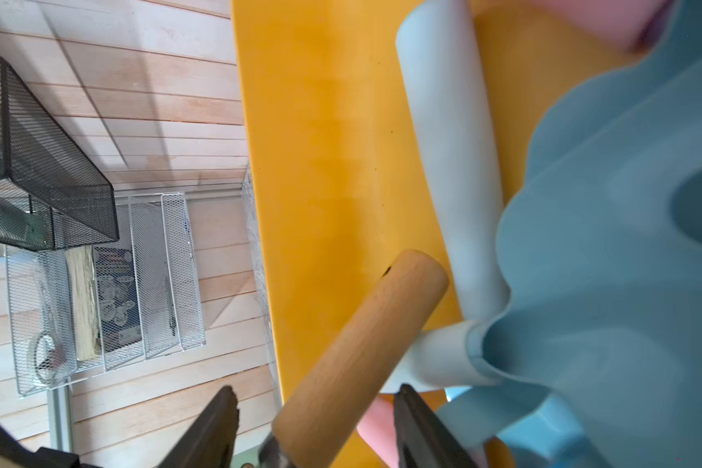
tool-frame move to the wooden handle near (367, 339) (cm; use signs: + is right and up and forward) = +2, +2, +1
